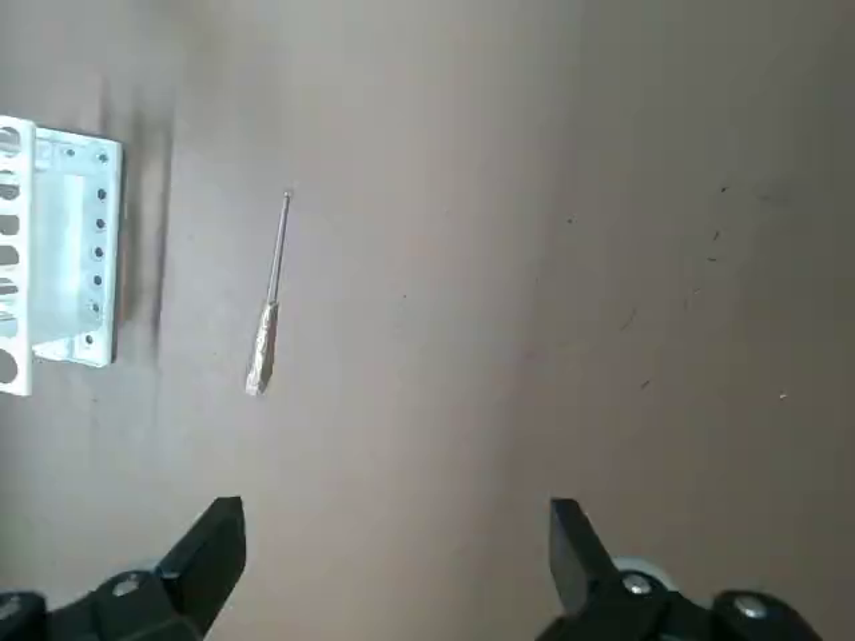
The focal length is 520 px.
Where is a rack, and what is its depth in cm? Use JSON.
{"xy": [60, 254], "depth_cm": 48.0}
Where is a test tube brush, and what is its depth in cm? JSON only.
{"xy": [265, 317], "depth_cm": 48.8}
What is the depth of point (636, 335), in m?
0.44
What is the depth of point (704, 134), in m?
0.41
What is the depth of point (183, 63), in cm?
45.6
